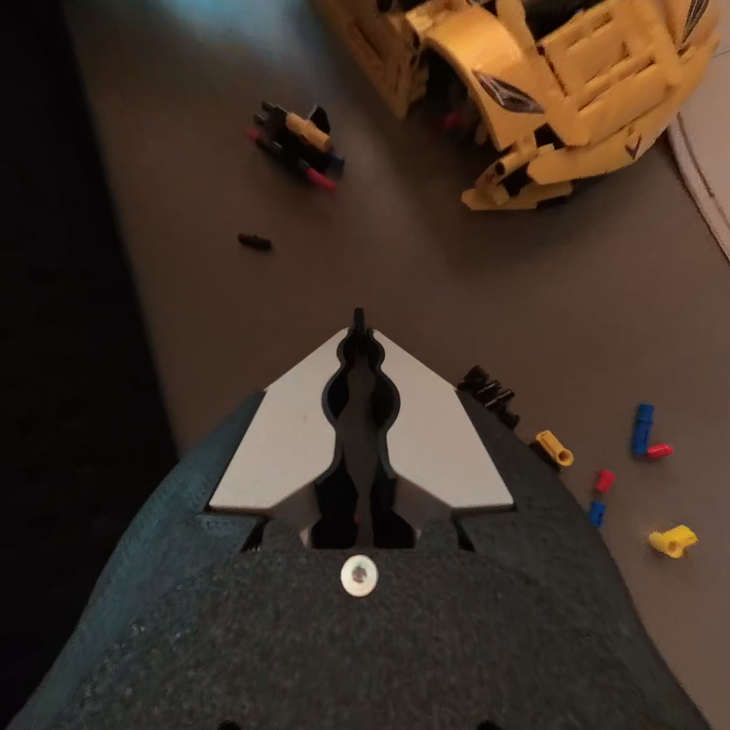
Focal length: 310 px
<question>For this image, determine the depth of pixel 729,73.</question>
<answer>16.2 centimetres</answer>
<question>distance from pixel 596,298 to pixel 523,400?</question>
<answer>6.5 centimetres</answer>
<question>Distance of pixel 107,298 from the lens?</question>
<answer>14.6 centimetres</answer>
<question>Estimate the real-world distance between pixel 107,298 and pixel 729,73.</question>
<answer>33.8 centimetres</answer>
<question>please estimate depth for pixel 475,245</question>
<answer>16.0 centimetres</answer>
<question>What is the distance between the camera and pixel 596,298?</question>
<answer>15.6 centimetres</answer>
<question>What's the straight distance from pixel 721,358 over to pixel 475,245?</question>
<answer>13.2 centimetres</answer>
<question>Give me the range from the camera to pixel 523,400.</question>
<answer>15.1 centimetres</answer>
